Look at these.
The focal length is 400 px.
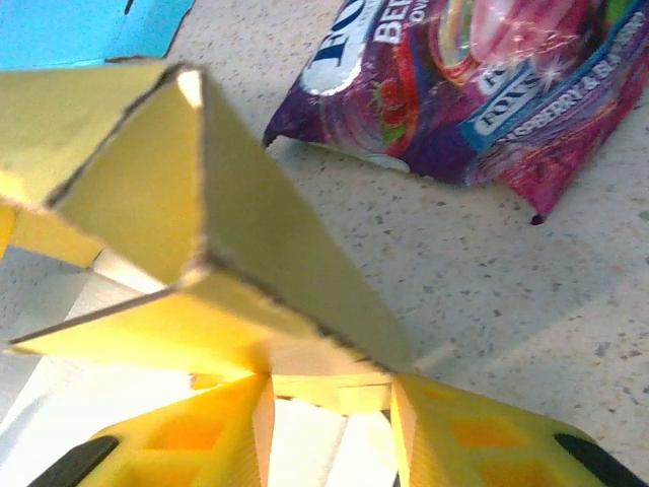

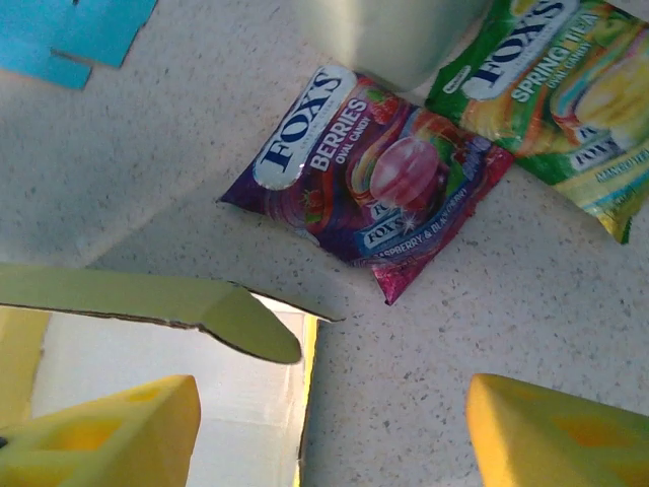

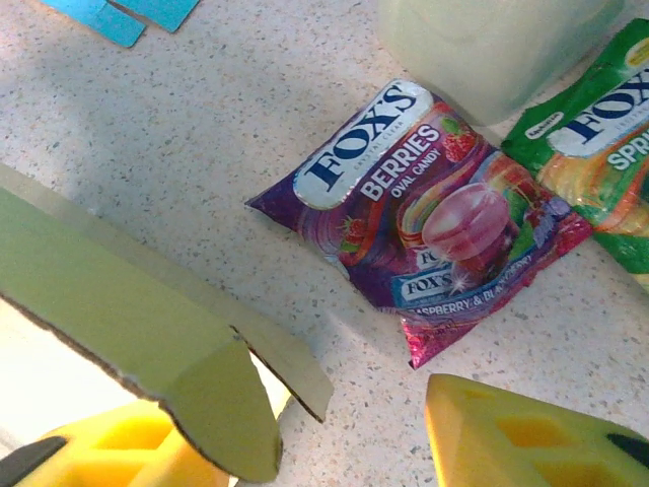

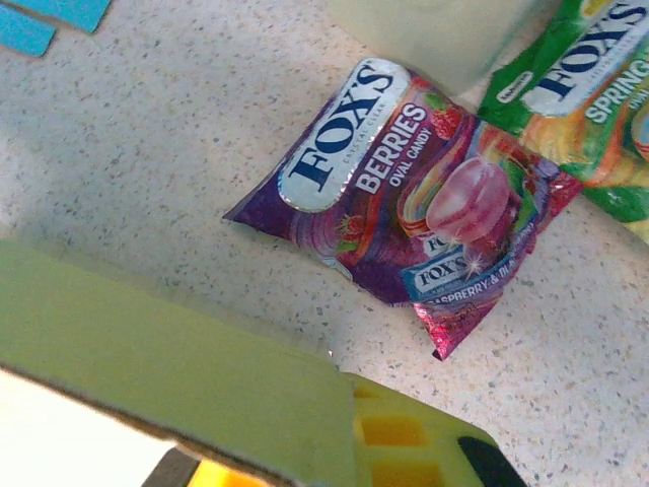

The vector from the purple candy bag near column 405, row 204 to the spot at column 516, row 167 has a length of 62 mm.
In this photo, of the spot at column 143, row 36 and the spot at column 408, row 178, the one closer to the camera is the spot at column 408, row 178.
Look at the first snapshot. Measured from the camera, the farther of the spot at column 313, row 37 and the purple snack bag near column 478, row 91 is the spot at column 313, row 37.
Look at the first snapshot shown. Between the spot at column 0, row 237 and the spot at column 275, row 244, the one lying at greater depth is the spot at column 0, row 237.
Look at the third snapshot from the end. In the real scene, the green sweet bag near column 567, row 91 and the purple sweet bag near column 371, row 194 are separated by 141 mm, point to point.
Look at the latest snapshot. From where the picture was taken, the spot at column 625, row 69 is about 220 mm away.
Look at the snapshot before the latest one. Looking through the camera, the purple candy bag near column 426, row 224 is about 205 mm away.
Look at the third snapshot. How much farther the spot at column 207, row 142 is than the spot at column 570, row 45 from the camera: 64 mm.
